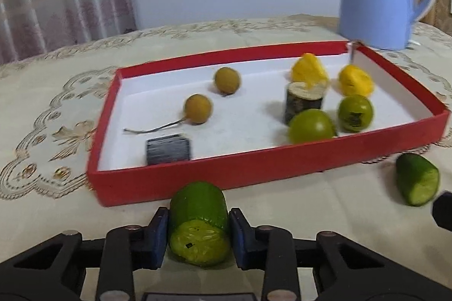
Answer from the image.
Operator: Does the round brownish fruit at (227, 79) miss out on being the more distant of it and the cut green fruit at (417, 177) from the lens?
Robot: no
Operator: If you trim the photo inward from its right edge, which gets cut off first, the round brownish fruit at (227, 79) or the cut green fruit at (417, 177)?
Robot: the cut green fruit
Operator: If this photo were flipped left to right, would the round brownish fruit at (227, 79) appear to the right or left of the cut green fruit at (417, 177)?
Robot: right
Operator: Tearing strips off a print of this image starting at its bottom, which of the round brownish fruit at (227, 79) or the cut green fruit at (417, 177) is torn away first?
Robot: the cut green fruit
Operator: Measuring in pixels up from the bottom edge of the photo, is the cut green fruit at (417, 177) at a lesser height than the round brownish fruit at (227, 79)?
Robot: yes
